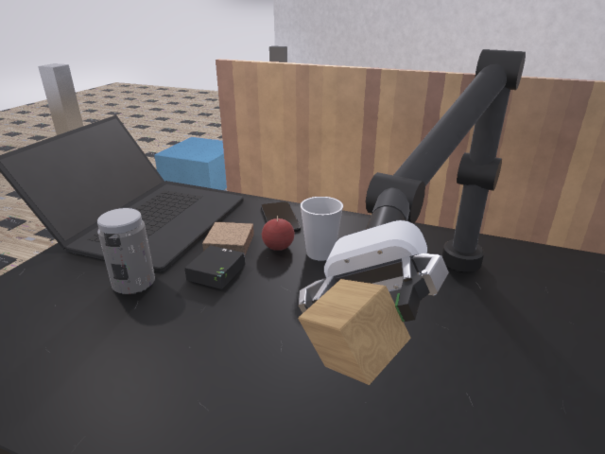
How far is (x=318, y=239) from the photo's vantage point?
82.7cm

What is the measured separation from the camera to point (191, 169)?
2832 millimetres

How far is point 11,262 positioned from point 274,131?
65.84 inches

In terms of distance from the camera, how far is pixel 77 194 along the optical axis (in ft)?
3.098

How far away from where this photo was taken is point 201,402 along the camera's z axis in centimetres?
56.3

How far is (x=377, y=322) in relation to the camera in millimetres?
333

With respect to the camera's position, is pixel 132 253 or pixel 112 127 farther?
pixel 112 127

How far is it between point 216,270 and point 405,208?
1.262 ft

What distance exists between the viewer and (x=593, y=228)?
1.165m

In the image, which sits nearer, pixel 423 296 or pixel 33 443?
pixel 423 296

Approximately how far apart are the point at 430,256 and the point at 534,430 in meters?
0.309

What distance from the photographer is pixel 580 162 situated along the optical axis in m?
1.106

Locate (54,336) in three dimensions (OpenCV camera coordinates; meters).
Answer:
(-0.375, 0.165, 0.670)

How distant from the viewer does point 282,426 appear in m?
0.532

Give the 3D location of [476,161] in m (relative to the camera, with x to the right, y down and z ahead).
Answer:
(0.288, -0.109, 0.732)

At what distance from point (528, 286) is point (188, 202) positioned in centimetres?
74.2

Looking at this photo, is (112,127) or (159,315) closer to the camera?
(159,315)
